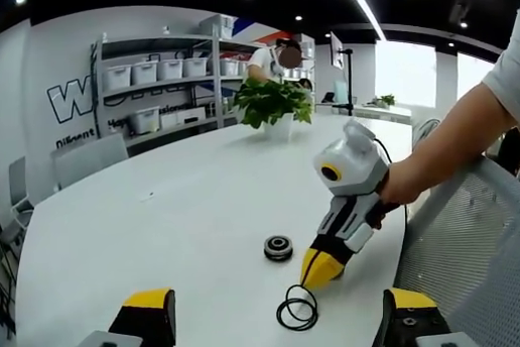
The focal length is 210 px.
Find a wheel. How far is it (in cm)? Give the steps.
Position in the image: (277, 248)
Opposite edges: (264, 248), (292, 248)
Size in pixels = 292 - 264 = 28 px
Physical size ≈ 4.1 cm
Distance = focal length * physical size / size in pixels = 210 * 4.1 / 28 = 30.7 cm
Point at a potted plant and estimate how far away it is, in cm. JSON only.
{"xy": [271, 100], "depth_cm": 85.8}
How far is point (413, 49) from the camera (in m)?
3.737
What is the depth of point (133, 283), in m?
0.241
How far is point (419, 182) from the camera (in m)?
0.241
